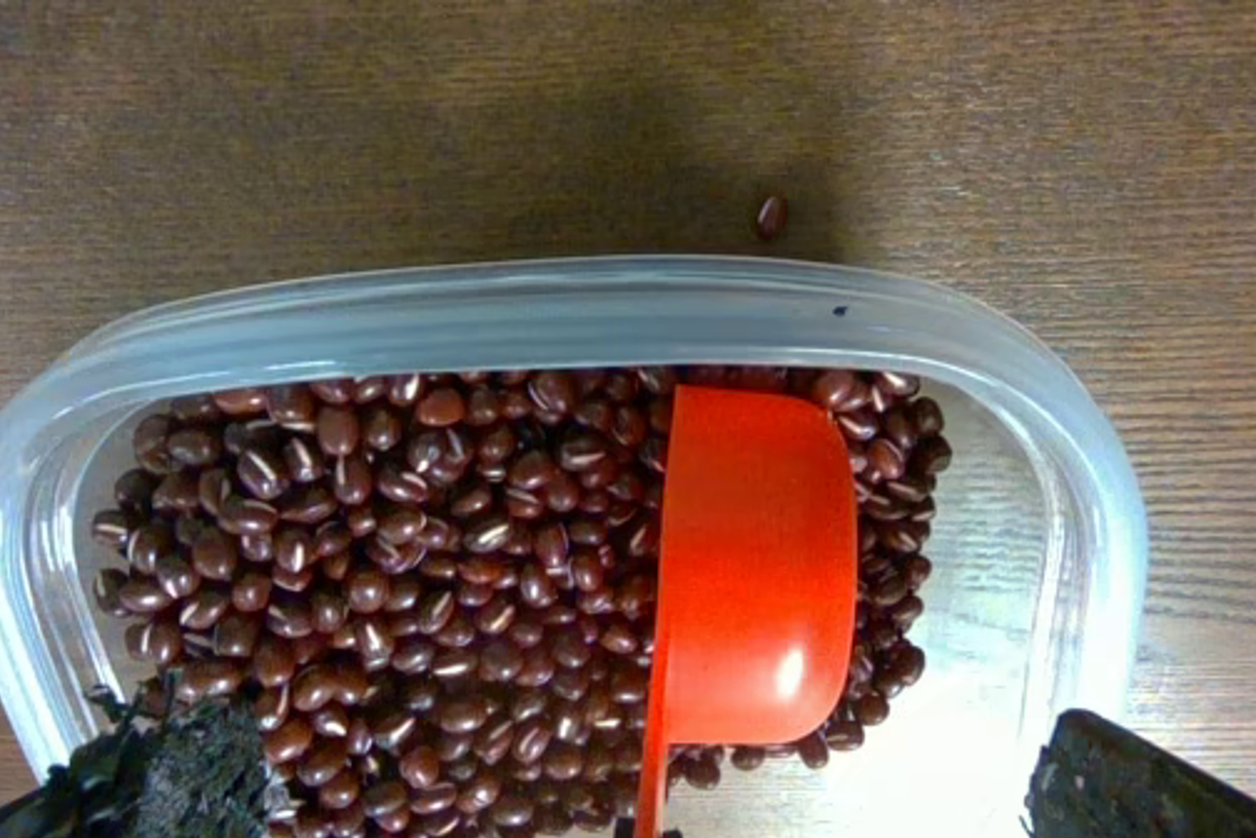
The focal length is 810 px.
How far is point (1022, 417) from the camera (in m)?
0.10
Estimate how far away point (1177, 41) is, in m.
0.15
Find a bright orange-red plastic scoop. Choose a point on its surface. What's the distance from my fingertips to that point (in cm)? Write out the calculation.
Where the fingertips would meet: pixel (659, 744), depth ~ 9.5 cm
Bright orange-red plastic scoop: pixel (758, 490), depth ~ 11.5 cm
Forward = object depth - fingertip depth = 11.5 - 9.5 = 2.0 cm
Right of the fingertips ~ 1.4 cm
Down from the fingertips ~ -2.9 cm
Distance = sqrt(forward**2 + right**2 + down**2) = sqrt(2.0**2 + 1.4**2 + (-2.9)**2) = 3.8 cm
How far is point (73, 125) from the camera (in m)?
0.16
